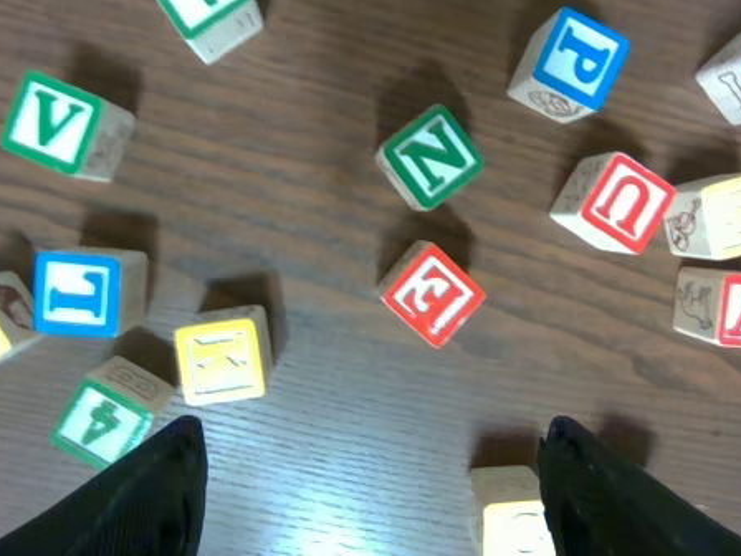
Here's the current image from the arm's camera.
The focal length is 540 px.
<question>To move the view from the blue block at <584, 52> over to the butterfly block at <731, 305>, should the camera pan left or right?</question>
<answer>right</answer>
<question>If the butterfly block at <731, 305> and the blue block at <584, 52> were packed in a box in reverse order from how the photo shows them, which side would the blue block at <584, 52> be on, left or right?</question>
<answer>right</answer>
